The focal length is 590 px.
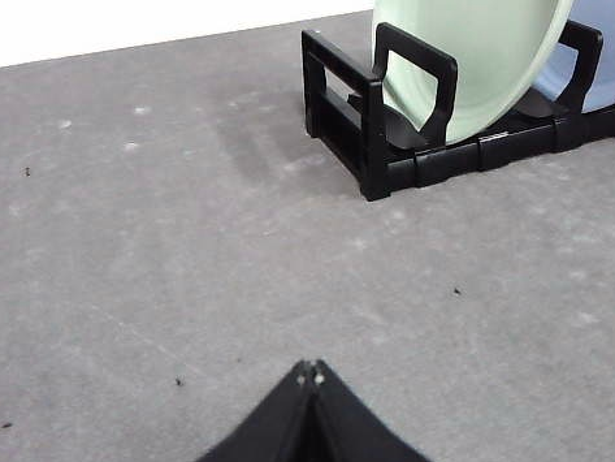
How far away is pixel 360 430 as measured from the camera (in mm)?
95

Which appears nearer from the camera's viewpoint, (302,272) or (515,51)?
(302,272)

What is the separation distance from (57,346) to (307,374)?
206 millimetres

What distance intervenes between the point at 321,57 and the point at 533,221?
18.1 cm

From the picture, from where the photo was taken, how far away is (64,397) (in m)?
0.26

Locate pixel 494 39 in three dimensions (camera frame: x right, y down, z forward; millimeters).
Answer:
(121, -123, 388)

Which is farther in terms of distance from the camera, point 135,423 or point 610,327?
point 610,327

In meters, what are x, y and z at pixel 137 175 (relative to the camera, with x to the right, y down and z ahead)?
(-0.123, -0.040, 0.429)

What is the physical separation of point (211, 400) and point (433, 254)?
149mm

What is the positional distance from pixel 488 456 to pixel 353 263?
13.3 cm

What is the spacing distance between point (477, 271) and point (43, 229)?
26.5 centimetres

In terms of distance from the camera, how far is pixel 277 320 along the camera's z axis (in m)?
0.29

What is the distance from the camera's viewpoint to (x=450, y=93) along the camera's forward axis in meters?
0.38

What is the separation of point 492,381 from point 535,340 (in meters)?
0.04

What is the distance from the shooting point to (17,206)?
1.315ft

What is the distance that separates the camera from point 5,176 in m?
0.44

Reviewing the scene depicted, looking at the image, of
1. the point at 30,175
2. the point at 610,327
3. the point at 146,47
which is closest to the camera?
the point at 610,327

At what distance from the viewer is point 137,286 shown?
1.053ft

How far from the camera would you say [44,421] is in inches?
9.80

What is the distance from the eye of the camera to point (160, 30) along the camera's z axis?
69.5cm

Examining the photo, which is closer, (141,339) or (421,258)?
(141,339)

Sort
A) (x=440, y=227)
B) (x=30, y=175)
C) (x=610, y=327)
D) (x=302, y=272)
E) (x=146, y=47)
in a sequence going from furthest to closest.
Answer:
(x=146, y=47), (x=30, y=175), (x=440, y=227), (x=302, y=272), (x=610, y=327)

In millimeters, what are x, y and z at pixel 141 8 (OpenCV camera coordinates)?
(-185, -247, 675)
